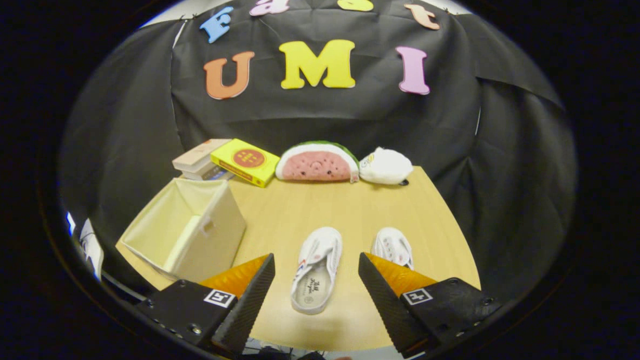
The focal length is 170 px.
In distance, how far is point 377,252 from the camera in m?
0.31

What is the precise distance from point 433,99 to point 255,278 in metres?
1.02

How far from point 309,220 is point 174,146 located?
3.530 ft

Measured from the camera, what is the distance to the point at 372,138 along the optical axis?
2.731 feet

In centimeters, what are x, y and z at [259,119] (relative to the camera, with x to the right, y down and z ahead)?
(-31.2, -35.9, 81.4)

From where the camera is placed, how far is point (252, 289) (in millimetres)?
82

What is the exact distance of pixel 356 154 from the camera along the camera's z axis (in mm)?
884

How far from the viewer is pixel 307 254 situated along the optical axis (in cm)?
30.8

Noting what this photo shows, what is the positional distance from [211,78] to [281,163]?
77.5 cm

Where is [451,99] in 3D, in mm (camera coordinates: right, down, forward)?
(725, -504, 641)

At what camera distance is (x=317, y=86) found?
0.71m

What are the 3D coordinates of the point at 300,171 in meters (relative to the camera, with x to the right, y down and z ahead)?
(-0.068, -0.034, 0.602)

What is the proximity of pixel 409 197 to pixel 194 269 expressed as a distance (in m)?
0.65

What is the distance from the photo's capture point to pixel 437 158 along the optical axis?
2.781 feet

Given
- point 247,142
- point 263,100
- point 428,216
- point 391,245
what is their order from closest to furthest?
point 391,245
point 428,216
point 263,100
point 247,142

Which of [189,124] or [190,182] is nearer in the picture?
[190,182]

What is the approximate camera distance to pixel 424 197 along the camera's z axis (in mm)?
546

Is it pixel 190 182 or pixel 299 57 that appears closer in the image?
pixel 190 182

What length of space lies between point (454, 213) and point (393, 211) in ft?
2.50

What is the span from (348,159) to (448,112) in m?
0.70

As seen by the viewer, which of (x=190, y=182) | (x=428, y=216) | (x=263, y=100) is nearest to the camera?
(x=190, y=182)

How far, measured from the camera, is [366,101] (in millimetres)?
729

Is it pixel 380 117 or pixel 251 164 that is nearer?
pixel 251 164
